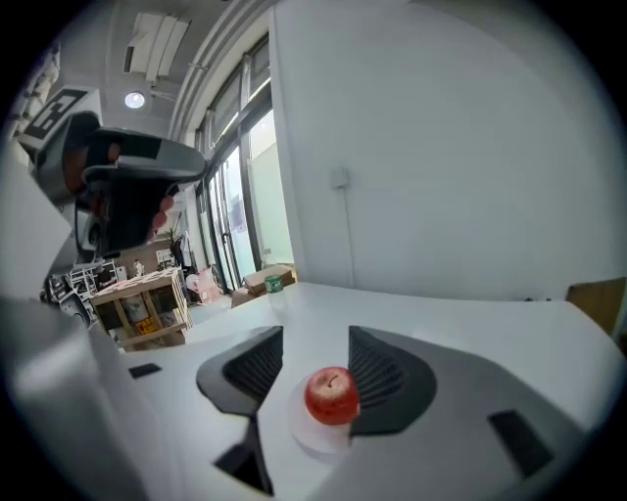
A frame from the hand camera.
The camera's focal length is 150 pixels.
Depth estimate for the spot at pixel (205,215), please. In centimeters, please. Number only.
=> 277.0
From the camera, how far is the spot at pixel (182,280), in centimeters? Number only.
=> 225.8
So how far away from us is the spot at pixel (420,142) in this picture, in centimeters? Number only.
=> 40.4
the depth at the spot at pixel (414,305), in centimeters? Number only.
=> 38.8
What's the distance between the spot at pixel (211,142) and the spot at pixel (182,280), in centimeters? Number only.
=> 274.2
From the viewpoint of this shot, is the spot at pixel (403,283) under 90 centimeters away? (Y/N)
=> Y
